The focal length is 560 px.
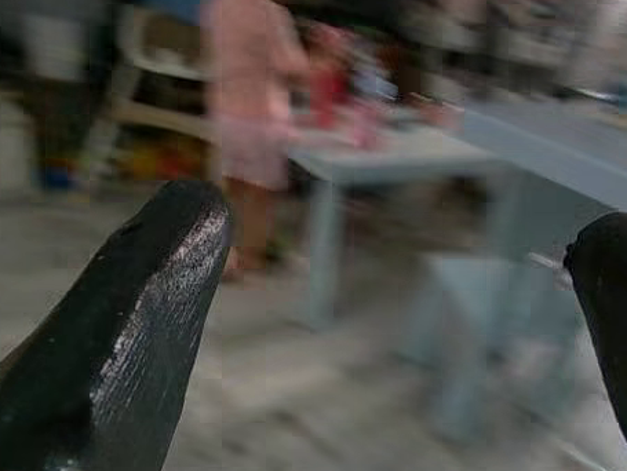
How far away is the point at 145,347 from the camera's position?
0.220 ft

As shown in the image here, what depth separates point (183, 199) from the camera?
0.094 metres

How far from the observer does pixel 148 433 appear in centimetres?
6.8

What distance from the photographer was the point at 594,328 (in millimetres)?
99

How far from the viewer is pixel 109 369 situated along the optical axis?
6.1cm

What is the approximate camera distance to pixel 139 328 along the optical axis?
6.7cm

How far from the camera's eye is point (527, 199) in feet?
3.001

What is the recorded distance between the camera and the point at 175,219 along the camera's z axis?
8.8 cm

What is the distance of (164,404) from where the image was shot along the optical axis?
72mm
